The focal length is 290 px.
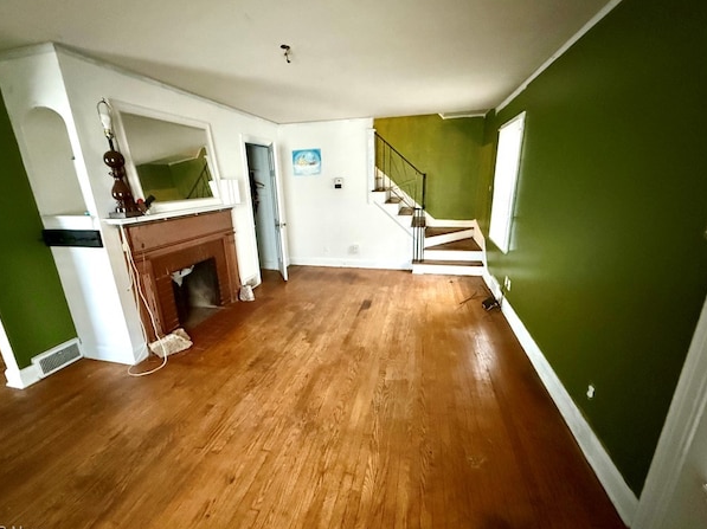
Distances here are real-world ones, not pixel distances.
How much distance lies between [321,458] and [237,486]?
0.46 m

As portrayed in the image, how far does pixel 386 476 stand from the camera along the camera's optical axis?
5.17ft

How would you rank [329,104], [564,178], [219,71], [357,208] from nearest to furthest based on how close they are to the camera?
[564,178]
[219,71]
[329,104]
[357,208]

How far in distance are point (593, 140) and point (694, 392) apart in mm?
1394

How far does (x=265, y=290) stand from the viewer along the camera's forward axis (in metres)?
4.35

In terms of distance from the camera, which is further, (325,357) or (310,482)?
(325,357)

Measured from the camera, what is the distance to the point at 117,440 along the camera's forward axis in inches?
71.4

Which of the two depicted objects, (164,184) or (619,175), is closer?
(619,175)

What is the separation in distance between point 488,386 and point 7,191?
398 cm

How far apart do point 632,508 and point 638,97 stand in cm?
187

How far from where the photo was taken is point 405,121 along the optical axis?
534 cm

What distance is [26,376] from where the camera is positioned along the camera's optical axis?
2312mm

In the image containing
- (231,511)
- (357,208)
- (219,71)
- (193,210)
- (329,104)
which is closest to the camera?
(231,511)

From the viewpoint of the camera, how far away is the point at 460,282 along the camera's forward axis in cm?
451

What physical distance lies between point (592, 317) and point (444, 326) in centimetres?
158

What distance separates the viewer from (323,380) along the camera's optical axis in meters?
2.36

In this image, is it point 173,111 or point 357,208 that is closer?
point 173,111

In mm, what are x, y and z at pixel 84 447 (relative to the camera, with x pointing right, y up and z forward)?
(-1651, -1126, 1771)

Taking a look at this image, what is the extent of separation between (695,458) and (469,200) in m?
4.87

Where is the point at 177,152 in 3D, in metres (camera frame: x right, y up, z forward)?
(-1.85, 1.18, 3.05)

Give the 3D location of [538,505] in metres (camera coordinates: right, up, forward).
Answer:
(0.89, -1.16, 1.42)

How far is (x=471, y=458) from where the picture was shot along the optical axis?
1.67 metres

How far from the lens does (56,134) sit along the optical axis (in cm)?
247
